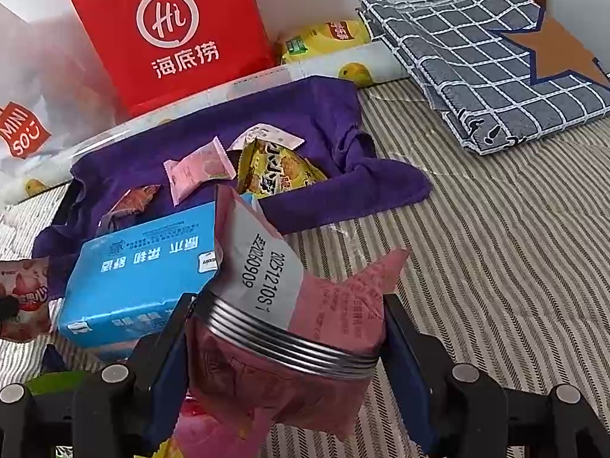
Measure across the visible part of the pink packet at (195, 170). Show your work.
Actual size ≈ 6.6 cm
Endpoints: (169, 183), (227, 156)
Size in pixels = √((227 - 169)² + (183 - 156)²) = 64 px
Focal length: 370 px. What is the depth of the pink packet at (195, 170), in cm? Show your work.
Distance from the camera = focal length × actual size / size in pixels = 370 × 6.6 / 64 = 38.2 cm
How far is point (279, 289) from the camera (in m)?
0.094
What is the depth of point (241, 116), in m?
0.441
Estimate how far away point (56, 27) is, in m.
0.473
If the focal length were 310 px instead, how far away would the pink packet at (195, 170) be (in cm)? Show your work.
Distance from the camera = focal length × actual size / size in pixels = 310 × 6.6 / 64 = 32.0 cm
